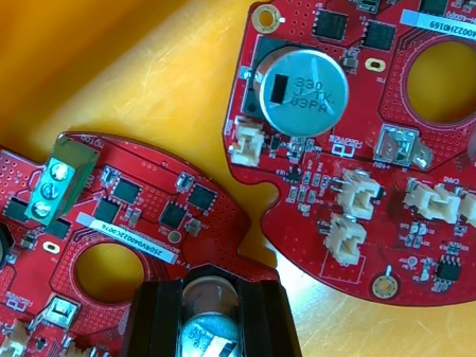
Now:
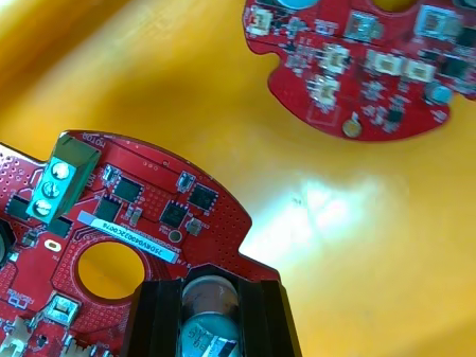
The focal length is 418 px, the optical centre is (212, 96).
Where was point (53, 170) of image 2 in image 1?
moved
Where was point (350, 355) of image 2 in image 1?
out of view
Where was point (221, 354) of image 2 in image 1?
moved
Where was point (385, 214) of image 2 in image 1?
out of view
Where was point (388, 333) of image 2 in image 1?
out of view
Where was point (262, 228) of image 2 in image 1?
out of view
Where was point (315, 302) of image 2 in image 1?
out of view
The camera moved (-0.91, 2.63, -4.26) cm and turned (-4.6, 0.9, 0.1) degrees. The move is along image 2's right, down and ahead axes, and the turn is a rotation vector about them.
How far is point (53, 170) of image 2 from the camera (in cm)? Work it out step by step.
Match in image 1: it moved, so can't triangulate
Depth ≈ 9.8 cm
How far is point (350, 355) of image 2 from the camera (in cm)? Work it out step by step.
Match in image 1: out of view, so can't triangulate
Depth ≈ 21.4 cm
